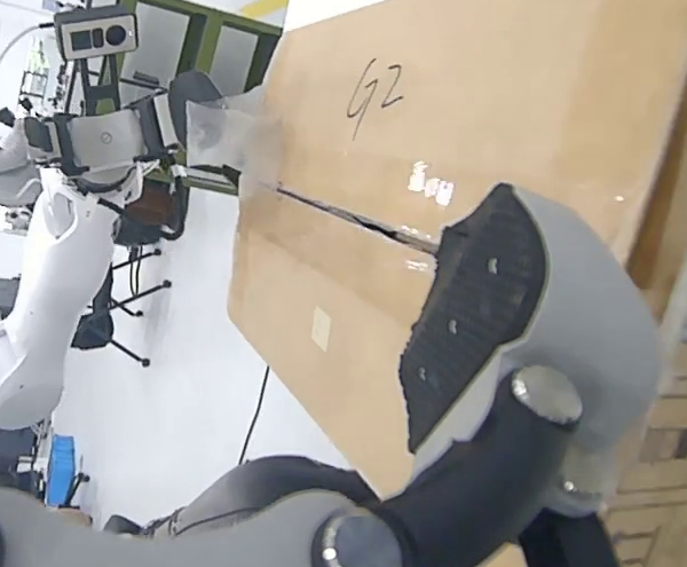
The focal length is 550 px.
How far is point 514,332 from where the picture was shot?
85 millimetres

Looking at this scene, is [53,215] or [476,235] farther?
[53,215]

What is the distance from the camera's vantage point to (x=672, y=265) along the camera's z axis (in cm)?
17.8

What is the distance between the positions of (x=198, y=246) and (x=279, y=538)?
2.962 metres

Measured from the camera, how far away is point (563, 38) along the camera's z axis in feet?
0.654

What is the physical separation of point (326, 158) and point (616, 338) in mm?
257

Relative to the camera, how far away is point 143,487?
300.3cm

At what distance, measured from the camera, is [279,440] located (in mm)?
1948

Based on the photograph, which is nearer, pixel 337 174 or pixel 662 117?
pixel 662 117

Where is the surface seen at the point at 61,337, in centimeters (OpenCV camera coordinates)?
(-30.7, 6.8, 56.7)

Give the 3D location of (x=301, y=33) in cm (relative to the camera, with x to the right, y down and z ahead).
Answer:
(-2.6, -17.7, 37.8)

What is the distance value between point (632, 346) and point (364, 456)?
21.6cm

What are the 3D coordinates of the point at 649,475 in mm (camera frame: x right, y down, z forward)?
(91, 58, 203)

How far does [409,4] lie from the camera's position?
275 millimetres

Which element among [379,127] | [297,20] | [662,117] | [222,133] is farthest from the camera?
[297,20]

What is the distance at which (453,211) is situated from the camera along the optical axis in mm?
235

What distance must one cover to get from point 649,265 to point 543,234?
106 millimetres

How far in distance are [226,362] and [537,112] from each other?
231.6 centimetres

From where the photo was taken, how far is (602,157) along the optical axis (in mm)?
184

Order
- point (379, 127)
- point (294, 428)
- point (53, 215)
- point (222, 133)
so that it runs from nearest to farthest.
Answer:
point (379, 127) → point (222, 133) → point (53, 215) → point (294, 428)

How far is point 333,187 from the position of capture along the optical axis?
12.49 inches

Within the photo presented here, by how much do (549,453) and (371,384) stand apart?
0.208 metres

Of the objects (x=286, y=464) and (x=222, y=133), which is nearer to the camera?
(x=222, y=133)
